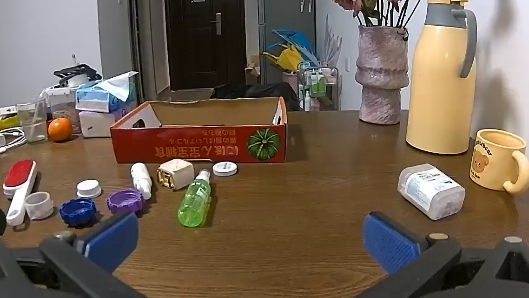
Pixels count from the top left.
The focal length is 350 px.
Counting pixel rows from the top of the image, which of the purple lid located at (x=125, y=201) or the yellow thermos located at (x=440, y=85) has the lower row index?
The yellow thermos.
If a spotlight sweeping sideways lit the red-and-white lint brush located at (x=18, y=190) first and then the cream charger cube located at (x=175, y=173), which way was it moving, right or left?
Right.
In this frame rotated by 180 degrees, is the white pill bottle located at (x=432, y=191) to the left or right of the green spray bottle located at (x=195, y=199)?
Left.
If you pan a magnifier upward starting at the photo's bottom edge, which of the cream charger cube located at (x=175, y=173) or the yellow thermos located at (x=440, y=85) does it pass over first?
The cream charger cube.
